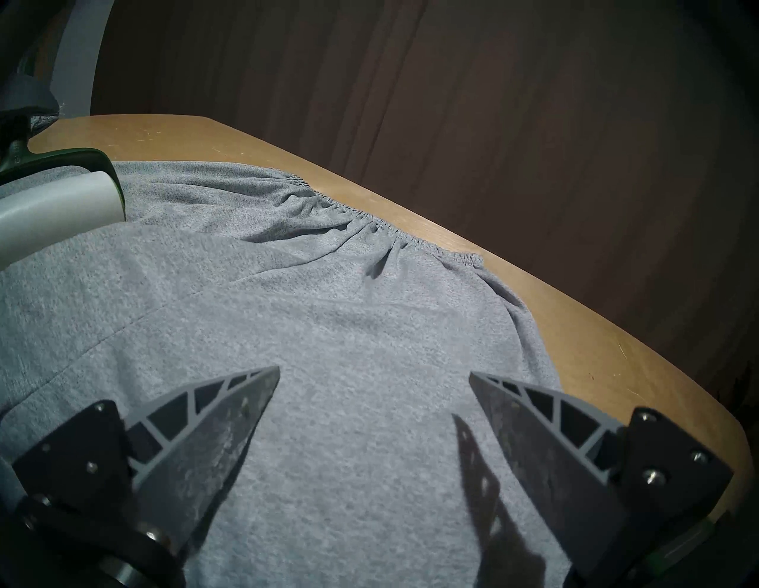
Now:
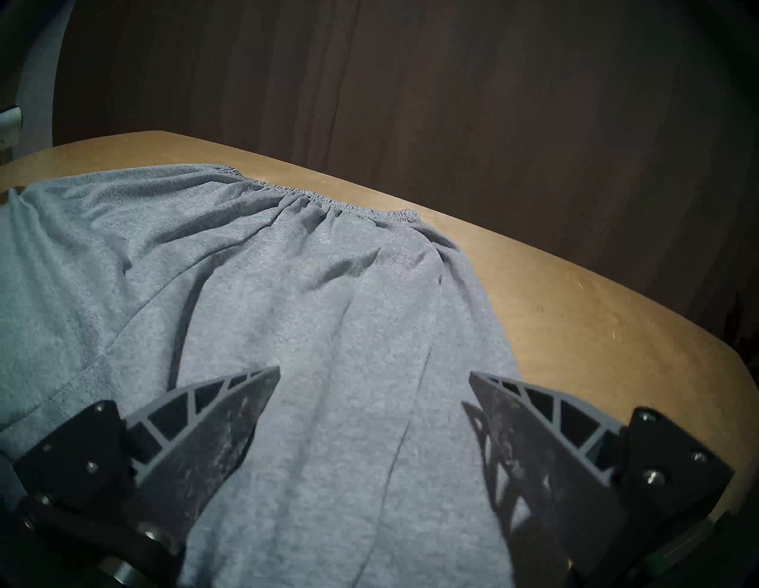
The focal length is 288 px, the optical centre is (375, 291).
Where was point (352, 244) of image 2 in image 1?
[418, 282]
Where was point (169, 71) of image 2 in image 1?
[222, 57]
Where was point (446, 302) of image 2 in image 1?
[517, 366]
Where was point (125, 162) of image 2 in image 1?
[177, 147]
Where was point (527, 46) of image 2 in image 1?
[584, 89]
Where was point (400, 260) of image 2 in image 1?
[464, 305]
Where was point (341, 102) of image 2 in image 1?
[390, 117]
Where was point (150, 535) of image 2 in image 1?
on the gripper
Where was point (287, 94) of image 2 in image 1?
[338, 100]
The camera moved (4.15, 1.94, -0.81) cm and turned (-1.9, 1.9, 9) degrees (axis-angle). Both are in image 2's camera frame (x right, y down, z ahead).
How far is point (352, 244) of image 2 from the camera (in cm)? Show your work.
Match in image 1: (418, 282)
Lens distortion: small
Without the rotation = (418, 282) rotated by (1.9, -1.9, -9) degrees = (406, 267)
Parallax in x = 406 - 352 = 54 px
Pixels from centre = 406 - 375 = 31 px
Depth = (focal length · move right - pixels from centre · move ahead) / parallax = (288 · 4.15 - 31 · (-0.81)) / 54 = (1195.2 - (-25.11)) / 54 = 1220.31 / 54 = 22.6 cm
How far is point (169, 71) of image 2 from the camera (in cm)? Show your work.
Match in image 1: (222, 57)
Lens distortion: too large to triangulate
Estimated depth ≈ 114.9 cm
